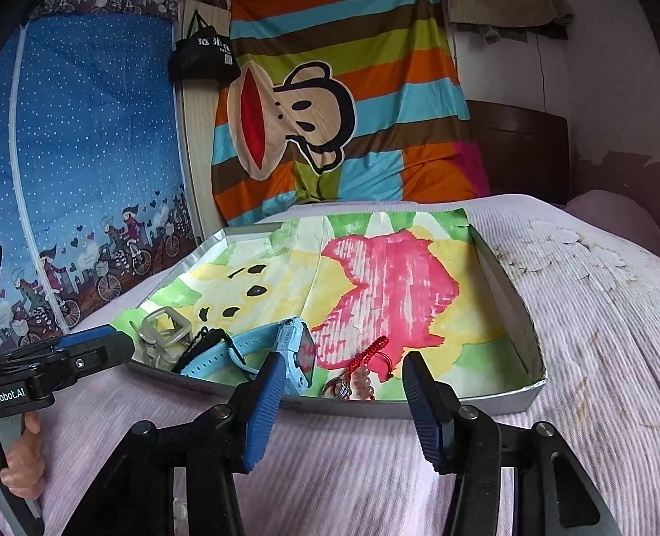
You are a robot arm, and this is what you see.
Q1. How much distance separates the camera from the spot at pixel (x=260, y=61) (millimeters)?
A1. 1194 mm

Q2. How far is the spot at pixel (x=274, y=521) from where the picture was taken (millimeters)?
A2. 95 mm

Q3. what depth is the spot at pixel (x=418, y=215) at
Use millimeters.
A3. 336 mm

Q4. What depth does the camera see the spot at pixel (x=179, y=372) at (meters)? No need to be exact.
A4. 0.18 m

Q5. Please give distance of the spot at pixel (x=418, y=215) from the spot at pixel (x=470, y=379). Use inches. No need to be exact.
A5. 9 in

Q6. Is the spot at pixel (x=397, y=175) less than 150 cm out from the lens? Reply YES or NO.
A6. YES

